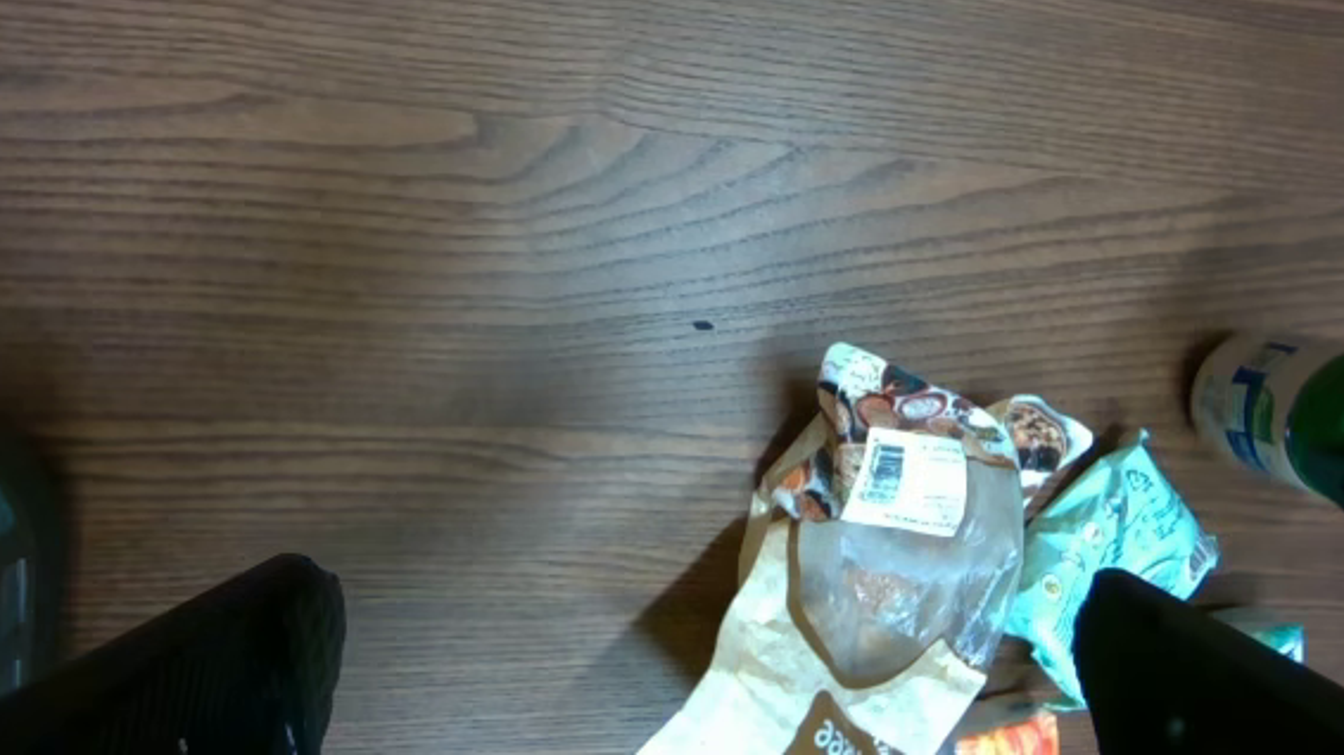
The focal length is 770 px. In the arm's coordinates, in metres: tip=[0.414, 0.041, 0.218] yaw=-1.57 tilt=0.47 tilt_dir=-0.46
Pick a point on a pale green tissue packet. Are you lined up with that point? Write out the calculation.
Pale green tissue packet: pixel (1114, 525)
Where the gripper would land: (577, 392)
Offset right in the picture ≈ 0.240 m
Offset up in the picture ≈ -0.063 m
Picture right, in the arm's axes = (cos(yaw), sin(yaw)) = (cos(-1.57), sin(-1.57)) = (0.001, -1.000)
Picture up, in the arm's axes = (-sin(yaw), cos(yaw)) = (1.000, 0.001)
Move = offset right × picture right + offset up × picture up = 0.240 × (0.001, -1.000) + (-0.063) × (1.000, 0.001) = (-0.063, -0.240) m
Target = tip + move = (0.414, 0.041) + (-0.063, -0.240) = (0.351, -0.199) m
Length of the move = √((-0.063)² + (-0.240)²) = 0.248 m
Lined up (within 0.02 m)? 0.248 ≥ 0.02, so no
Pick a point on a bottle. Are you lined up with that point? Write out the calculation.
Bottle: pixel (1326, 411)
Where the gripper would land: (577, 392)
Offset right in the picture ≈ 0.293 m
Offset up in the picture ≈ -0.004 m
Picture right, in the arm's axes = (cos(yaw), sin(yaw)) = (cos(-1.57), sin(-1.57)) = (0.001, -1.000)
Picture up, in the arm's axes = (-sin(yaw), cos(yaw)) = (1.000, 0.001)
Move = offset right × picture right + offset up × picture up = 0.293 × (0.001, -1.000) + (-0.004) × (1.000, 0.001) = (-0.004, -0.293) m
Target = tip + move = (0.414, 0.041) + (-0.004, -0.293) = (0.410, -0.252) m
Length of the move = √((-0.004)² + (-0.293)²) = 0.293 m
Lined up (within 0.02 m)? 0.293 ≥ 0.02, so no
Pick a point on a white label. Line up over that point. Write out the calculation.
White label: pixel (908, 485)
Where the gripper would land: (577, 392)
Offset right in the picture ≈ 0.120 m
Offset up in the picture ≈ -0.031 m
Picture right, in the arm's axes = (cos(yaw), sin(yaw)) = (cos(-1.57), sin(-1.57)) = (0.001, -1.000)
Picture up, in the arm's axes = (-sin(yaw), cos(yaw)) = (1.000, 0.001)
Move = offset right × picture right + offset up × picture up = 0.120 × (0.001, -1.000) + (-0.031) × (1.000, 0.001) = (-0.031, -0.120) m
Target = tip + move = (0.414, 0.041) + (-0.031, -0.120) = (0.383, -0.079) m
Length of the move = √((-0.031)² + (-0.120)²) = 0.124 m
Lined up already (within 0.02 m)? 0.124 ≥ 0.02, so no
